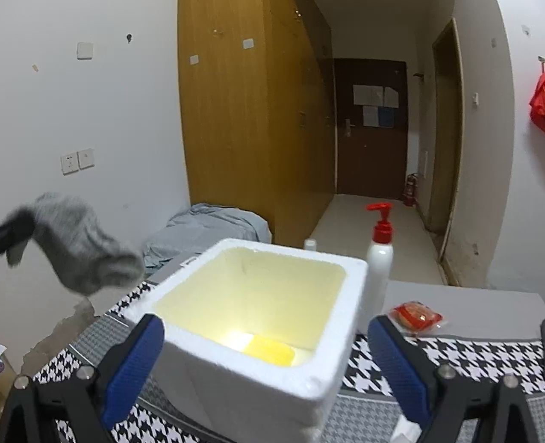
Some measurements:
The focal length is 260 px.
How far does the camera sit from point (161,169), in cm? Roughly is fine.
141 cm or so.
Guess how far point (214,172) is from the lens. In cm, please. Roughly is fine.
Approximately 156 cm.
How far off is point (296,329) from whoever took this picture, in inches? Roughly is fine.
Close to 12 in.
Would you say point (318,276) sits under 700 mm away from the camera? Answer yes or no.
Yes
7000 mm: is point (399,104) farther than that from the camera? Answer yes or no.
No
